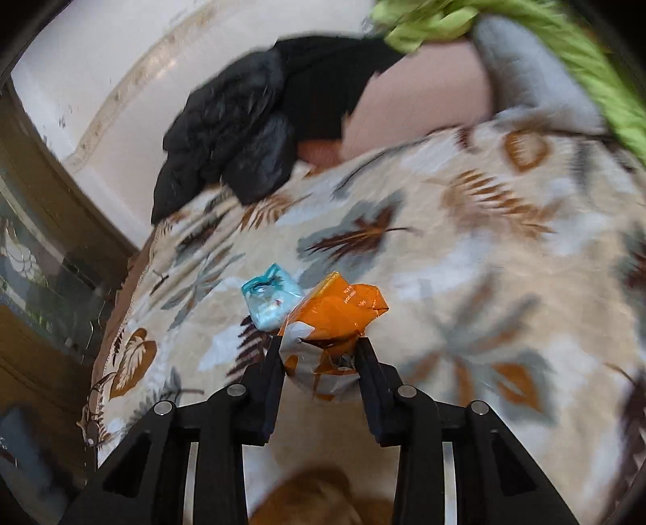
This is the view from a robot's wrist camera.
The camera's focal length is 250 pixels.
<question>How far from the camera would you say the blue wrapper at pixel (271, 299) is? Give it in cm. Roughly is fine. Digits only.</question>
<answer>24</answer>
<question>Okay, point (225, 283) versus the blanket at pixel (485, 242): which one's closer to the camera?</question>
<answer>blanket at pixel (485, 242)</answer>
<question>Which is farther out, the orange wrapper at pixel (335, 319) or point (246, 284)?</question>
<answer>point (246, 284)</answer>
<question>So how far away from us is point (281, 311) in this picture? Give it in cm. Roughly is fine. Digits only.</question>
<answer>23</answer>
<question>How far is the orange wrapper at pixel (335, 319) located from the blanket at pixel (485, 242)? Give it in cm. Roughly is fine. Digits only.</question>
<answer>18</answer>
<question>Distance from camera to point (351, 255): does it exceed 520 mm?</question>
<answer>no</answer>
